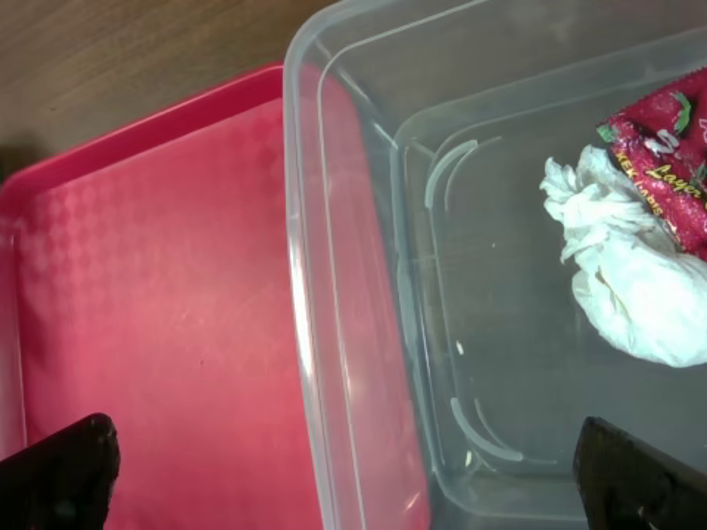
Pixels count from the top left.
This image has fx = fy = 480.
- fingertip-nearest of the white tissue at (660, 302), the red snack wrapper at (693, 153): the white tissue
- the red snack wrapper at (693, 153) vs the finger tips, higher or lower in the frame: higher
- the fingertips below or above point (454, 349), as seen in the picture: below
